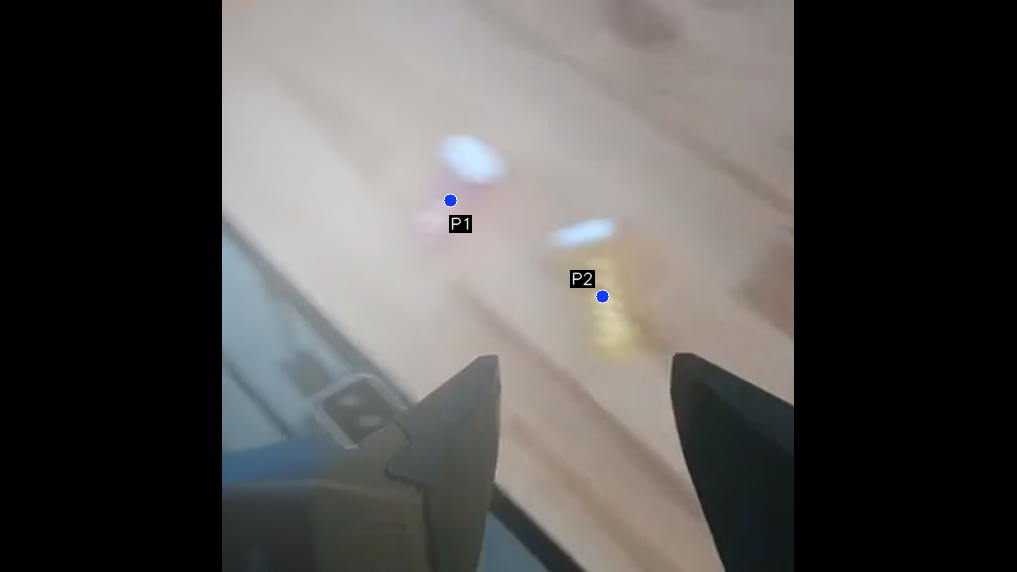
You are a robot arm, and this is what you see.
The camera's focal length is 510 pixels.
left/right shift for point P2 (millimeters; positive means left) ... -16
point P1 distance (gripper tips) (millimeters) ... 187
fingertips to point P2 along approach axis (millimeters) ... 132
